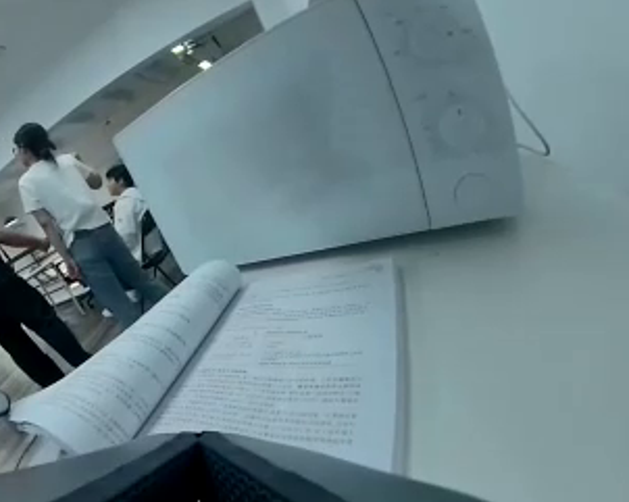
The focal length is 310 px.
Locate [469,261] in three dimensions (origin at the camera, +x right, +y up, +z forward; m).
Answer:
(0.140, -0.008, 0.290)

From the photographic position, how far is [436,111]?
0.289m

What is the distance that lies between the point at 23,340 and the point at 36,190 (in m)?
0.834

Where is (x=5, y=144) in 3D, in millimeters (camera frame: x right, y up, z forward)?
(-3081, 1237, 2163)

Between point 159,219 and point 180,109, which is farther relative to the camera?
point 159,219

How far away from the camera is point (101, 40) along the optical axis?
2057mm

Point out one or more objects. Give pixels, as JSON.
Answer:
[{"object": "book", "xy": [269, 342]}]

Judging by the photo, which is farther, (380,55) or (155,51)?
(155,51)

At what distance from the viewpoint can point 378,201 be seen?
347 mm

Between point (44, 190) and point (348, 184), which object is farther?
point (44, 190)

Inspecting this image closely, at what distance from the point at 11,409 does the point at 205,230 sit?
0.321 meters

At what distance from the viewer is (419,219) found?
1.132 feet

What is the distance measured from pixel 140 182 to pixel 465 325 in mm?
420

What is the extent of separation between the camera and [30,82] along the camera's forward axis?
2.015 metres

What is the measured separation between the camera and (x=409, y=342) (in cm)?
22.8

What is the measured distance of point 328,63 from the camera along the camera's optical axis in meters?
0.286

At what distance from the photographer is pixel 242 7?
2236 mm

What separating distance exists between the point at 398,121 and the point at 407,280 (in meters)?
0.145
